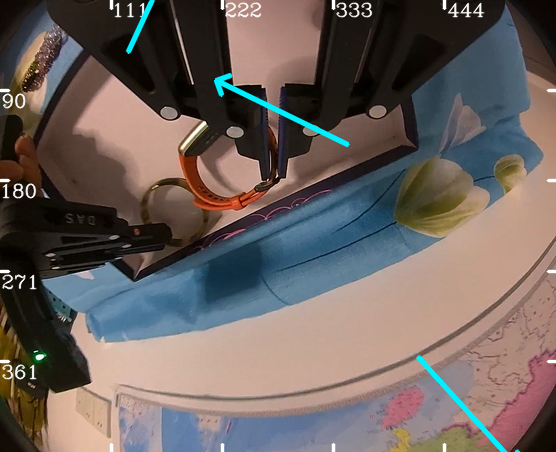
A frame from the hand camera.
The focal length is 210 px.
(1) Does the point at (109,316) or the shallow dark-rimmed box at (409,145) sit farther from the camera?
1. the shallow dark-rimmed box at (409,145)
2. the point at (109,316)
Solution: 2. the point at (109,316)
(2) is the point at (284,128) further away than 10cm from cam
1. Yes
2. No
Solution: 2. No
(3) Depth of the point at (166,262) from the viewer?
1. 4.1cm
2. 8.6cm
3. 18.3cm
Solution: 3. 18.3cm
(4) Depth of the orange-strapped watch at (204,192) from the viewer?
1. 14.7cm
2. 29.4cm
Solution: 1. 14.7cm
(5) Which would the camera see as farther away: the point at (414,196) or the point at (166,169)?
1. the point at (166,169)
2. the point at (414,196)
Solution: 2. the point at (414,196)
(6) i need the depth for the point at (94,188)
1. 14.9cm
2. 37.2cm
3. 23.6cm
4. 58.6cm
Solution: 1. 14.9cm
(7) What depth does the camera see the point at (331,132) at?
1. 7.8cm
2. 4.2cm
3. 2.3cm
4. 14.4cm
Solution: 4. 14.4cm
